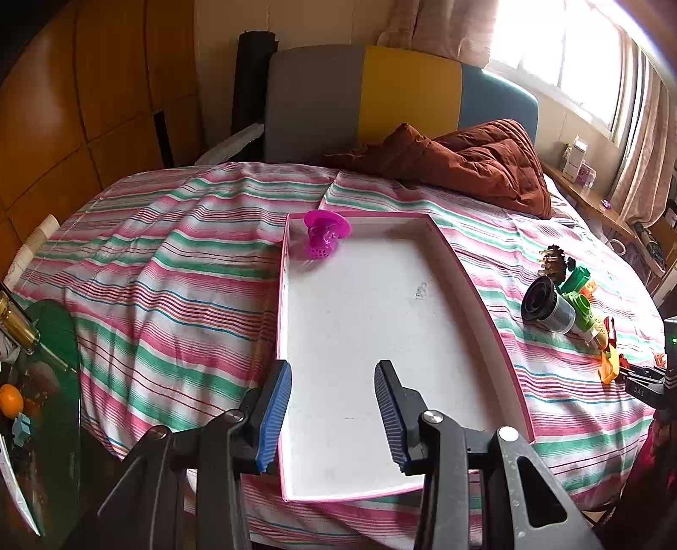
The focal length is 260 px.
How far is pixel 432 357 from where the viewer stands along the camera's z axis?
0.702 ft

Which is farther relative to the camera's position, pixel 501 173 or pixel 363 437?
pixel 501 173

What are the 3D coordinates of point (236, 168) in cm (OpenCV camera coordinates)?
(-21.3, -22.7, 49.3)

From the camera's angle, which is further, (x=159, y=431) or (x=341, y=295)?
(x=341, y=295)

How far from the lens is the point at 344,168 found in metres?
0.495

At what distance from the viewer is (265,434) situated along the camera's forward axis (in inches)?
2.66

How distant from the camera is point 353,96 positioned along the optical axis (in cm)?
81.8

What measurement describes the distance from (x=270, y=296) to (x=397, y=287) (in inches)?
5.18

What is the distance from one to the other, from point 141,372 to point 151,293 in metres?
0.109

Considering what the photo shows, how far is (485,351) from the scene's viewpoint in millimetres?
211

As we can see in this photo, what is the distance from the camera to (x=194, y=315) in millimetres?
239

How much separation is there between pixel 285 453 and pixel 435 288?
219mm

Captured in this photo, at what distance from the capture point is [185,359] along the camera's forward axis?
203 millimetres

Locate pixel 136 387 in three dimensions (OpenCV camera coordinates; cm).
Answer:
(-18.1, 9.7, 16.7)

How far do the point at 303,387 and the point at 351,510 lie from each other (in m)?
0.105

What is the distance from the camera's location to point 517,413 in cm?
15.3

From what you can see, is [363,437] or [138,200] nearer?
[363,437]

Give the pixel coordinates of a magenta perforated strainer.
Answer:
(324, 235)
